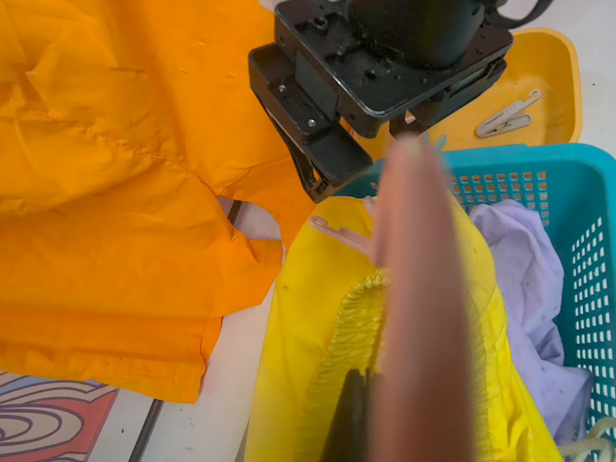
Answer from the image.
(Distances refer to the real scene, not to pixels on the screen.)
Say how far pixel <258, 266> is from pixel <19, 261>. 24.3 cm.
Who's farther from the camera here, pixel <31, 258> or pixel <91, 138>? Pixel <31, 258>.
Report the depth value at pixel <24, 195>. 29.5 cm.
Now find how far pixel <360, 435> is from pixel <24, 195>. 32.3 cm.
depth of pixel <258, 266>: 50.7 cm.
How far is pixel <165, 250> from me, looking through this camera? 46.6 cm.
